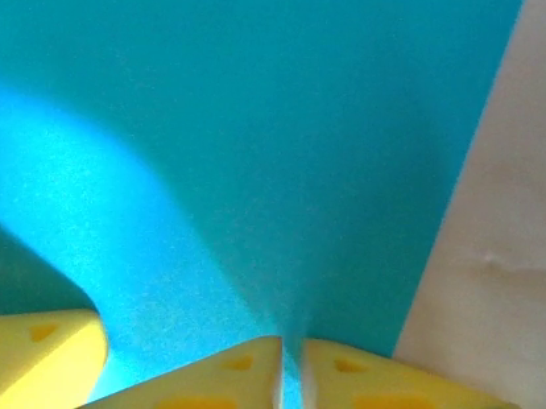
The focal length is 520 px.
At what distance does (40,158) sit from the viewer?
114mm

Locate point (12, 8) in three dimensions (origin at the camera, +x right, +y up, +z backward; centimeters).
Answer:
(-5.3, 4.0, -10.4)

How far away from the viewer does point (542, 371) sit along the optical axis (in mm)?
67

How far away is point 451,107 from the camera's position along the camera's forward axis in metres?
0.062

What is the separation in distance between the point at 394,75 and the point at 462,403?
0.043 m

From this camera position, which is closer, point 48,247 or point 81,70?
point 81,70

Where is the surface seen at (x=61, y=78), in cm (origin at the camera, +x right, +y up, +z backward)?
(-4.2, 2.5, -10.4)

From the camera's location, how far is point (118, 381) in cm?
12.9

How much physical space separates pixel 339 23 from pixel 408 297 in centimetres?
4.0

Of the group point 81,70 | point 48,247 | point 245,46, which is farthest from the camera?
point 48,247

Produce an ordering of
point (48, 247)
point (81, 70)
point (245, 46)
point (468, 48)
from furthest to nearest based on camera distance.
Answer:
point (48, 247)
point (81, 70)
point (245, 46)
point (468, 48)

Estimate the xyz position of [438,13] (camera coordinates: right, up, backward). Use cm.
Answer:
(2.0, 2.3, -5.9)

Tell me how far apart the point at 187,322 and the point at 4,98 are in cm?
6.2

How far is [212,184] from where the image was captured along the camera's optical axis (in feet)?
0.306

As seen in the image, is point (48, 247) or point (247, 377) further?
point (48, 247)

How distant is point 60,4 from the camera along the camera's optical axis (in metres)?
0.098

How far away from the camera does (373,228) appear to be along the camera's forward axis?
0.076 meters

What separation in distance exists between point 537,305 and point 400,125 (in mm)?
28

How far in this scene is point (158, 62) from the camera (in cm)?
9.0

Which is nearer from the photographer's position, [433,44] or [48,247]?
[433,44]

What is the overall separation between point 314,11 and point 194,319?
2.66 inches

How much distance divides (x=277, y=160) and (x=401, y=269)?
1.00 inches

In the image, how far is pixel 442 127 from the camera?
0.209ft
